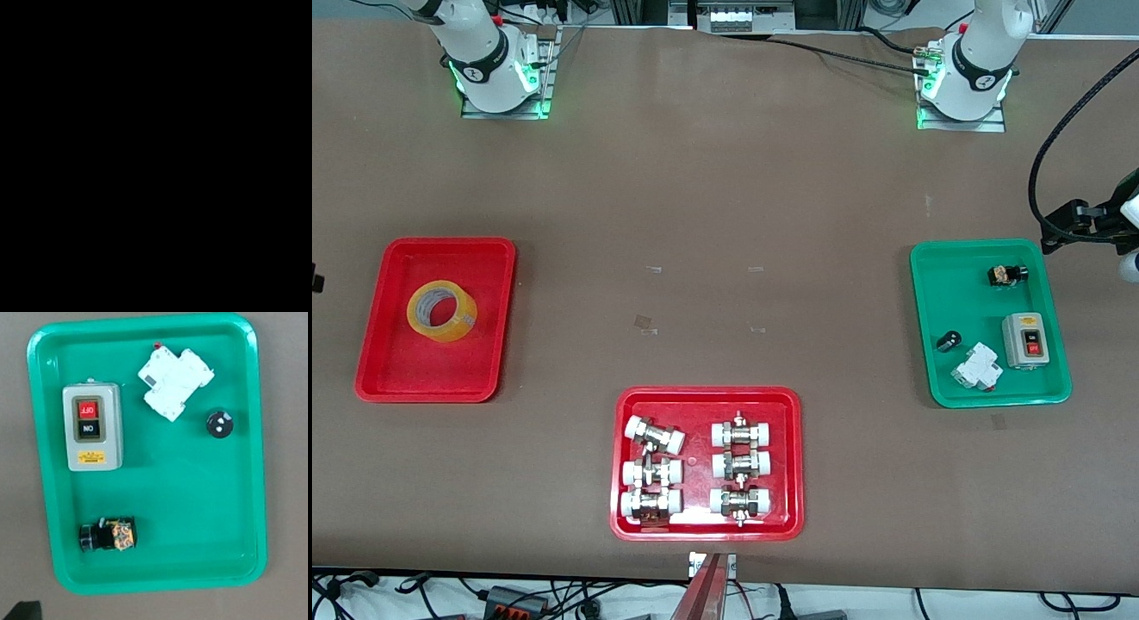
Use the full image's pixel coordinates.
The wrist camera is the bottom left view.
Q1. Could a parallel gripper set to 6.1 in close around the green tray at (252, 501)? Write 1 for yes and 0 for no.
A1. 0

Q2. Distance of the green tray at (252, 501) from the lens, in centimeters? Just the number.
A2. 54.6

